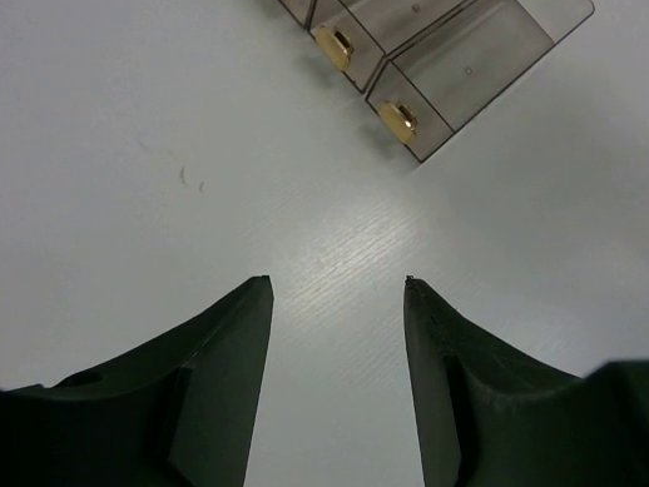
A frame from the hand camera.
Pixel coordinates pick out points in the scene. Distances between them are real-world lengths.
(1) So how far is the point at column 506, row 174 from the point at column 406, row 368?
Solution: about 0.205 metres
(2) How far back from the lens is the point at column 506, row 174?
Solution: about 0.451 metres
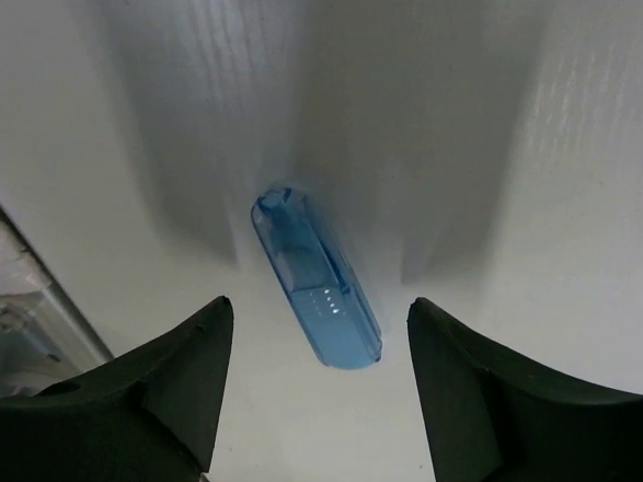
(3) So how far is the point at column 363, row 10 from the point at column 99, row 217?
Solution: about 0.116 metres
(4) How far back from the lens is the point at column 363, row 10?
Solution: about 0.103 metres
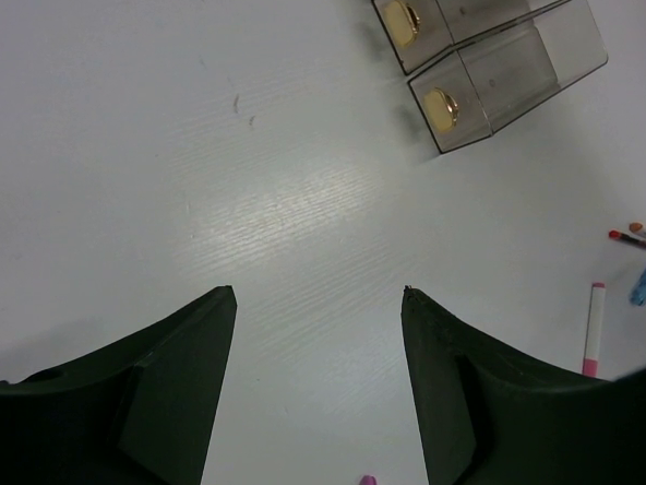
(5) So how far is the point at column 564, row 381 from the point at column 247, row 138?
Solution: about 0.303 metres
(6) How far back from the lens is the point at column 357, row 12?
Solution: about 0.389 metres
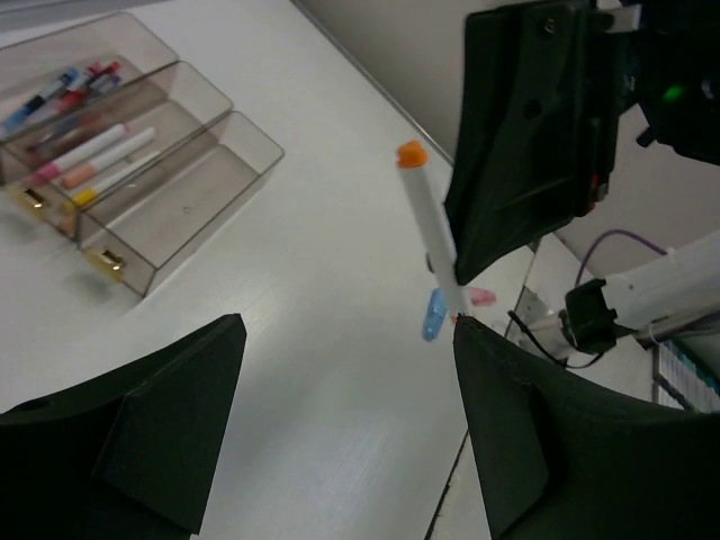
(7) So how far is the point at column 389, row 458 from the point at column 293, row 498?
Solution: about 0.120 metres
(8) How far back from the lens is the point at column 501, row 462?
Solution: about 0.099 metres
